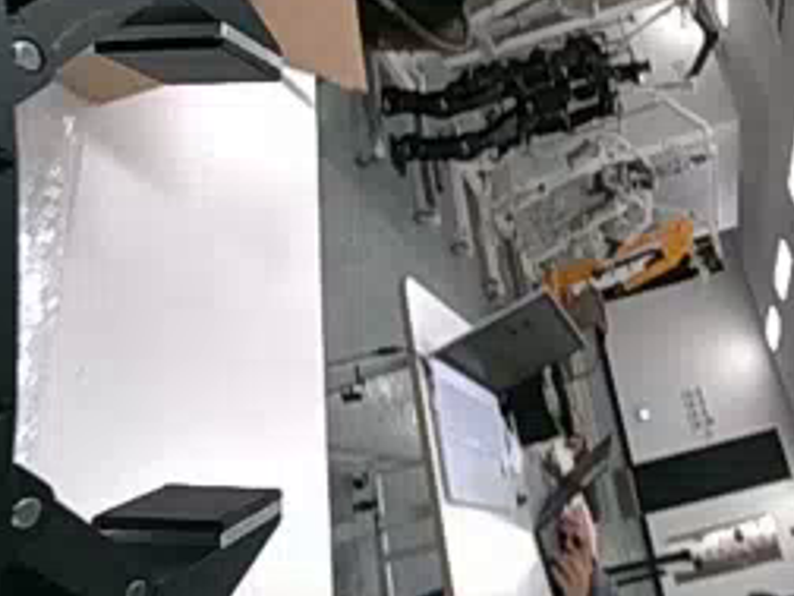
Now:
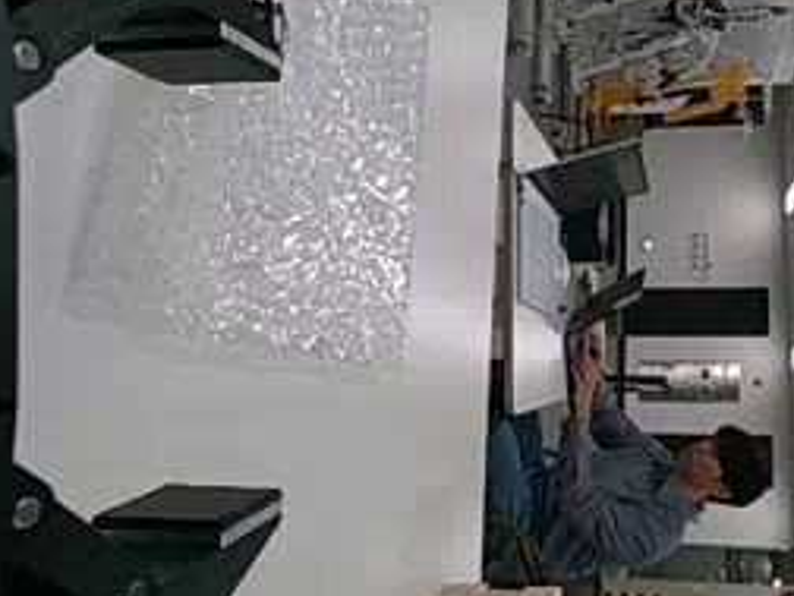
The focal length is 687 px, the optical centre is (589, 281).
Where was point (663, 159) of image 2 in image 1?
[634, 325]
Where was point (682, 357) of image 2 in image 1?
[709, 524]
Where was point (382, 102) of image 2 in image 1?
out of view
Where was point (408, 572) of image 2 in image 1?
out of view
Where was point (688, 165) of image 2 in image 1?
[661, 326]
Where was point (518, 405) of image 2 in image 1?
out of view
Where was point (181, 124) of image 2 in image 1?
out of view
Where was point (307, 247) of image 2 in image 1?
out of view
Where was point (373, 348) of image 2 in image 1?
out of view
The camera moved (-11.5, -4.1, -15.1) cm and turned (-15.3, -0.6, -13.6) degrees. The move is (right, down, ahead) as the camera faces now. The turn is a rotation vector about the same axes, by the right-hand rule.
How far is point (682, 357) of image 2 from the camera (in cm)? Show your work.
Match in image 1: (709, 524)
Lens distortion: small
Corrected for the turn = (709, 524) rotated by (15.3, 0.6, 13.6) degrees = (673, 354)
Shift in x = 673 - 682 = -9 px, too small to triangulate
Estimated depth: about 689.6 cm
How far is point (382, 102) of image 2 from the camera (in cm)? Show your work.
Match in image 1: out of view, so can't triangulate
Estimated depth: about 39.2 cm
